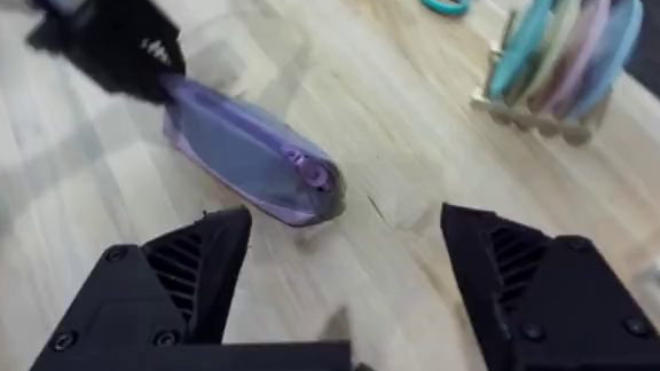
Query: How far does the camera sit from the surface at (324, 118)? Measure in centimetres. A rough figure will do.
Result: 48 centimetres.
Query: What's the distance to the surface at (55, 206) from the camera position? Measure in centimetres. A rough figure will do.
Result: 49 centimetres.
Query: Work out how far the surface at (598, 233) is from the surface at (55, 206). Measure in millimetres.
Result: 574 millimetres.
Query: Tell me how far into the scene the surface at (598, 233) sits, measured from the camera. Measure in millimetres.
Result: 388 millimetres.
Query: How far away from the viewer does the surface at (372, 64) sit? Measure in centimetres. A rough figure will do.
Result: 50 centimetres.
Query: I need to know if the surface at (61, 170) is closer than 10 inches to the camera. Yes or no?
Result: No.
